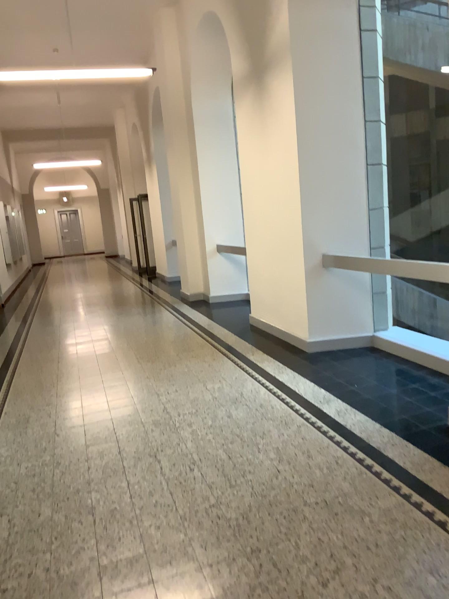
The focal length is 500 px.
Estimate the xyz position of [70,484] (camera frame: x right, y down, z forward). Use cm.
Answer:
(-88, 106, 284)

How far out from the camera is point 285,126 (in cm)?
481

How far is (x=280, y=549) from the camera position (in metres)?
2.12

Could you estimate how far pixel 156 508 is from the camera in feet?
8.25

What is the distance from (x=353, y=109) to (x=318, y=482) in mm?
3375

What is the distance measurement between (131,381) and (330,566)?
9.36 ft

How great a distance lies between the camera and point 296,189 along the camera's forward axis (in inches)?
184

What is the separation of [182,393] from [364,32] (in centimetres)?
353

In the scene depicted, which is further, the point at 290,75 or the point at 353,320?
the point at 353,320

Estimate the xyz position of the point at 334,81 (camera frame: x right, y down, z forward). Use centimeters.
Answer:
(99, -196, 452)

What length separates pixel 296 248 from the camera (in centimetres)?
478

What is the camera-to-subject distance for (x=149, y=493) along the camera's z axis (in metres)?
2.65

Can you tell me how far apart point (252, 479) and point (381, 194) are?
314 centimetres

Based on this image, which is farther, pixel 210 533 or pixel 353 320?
pixel 353 320

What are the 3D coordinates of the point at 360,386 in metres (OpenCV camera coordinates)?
(1.05, 0.69, 3.90)

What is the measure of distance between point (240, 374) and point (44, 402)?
1703 millimetres

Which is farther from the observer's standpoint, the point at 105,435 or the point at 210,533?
the point at 105,435

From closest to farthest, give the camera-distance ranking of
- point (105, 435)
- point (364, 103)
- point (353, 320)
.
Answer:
point (105, 435)
point (364, 103)
point (353, 320)

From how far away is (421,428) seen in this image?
10.1ft

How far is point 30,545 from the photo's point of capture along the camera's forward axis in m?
2.31

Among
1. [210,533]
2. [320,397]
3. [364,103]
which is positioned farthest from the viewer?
[364,103]

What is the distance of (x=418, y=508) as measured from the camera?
7.68ft

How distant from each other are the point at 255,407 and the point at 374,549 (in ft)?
5.53
